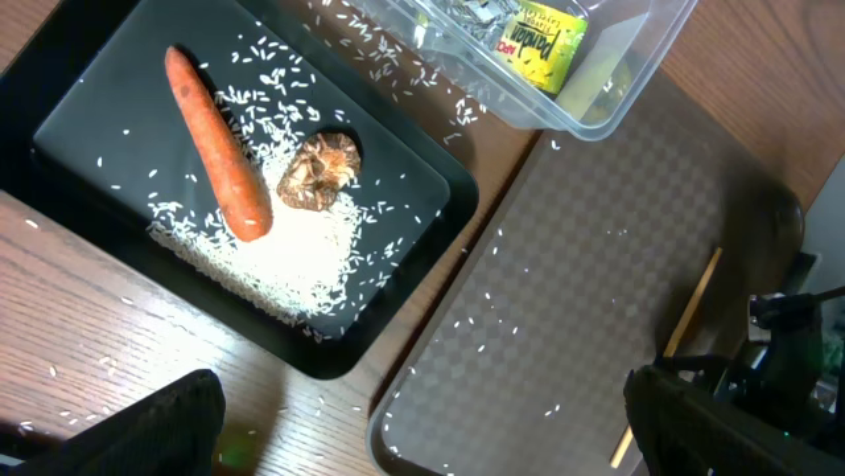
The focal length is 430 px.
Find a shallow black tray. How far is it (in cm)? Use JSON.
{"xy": [83, 83], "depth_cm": 27.8}
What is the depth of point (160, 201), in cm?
29.9
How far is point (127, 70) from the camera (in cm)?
28.2
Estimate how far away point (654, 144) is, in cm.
37.9
